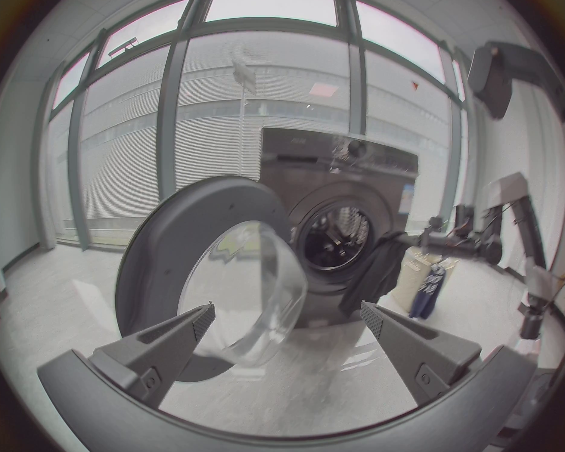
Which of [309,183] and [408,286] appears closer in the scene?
[309,183]

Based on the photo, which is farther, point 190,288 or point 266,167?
point 266,167

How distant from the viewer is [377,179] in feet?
1.50

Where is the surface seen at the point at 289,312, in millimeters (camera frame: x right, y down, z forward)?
(16, 219, 364)

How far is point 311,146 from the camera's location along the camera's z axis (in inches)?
16.28

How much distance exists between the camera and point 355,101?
3.022ft

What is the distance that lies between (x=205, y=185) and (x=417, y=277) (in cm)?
101.9

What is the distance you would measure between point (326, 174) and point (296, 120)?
872 millimetres

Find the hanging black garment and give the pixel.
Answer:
[377,273]

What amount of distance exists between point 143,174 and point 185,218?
4.170 feet

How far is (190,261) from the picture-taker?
0.623 feet

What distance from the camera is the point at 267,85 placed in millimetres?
926

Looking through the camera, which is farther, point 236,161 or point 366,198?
point 236,161

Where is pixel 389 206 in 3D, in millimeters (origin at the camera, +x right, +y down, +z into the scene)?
(385, -70, 497)

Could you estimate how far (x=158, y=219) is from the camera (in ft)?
0.49

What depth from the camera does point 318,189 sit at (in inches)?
18.44

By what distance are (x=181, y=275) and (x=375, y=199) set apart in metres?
0.57

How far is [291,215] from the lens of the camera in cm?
49.3
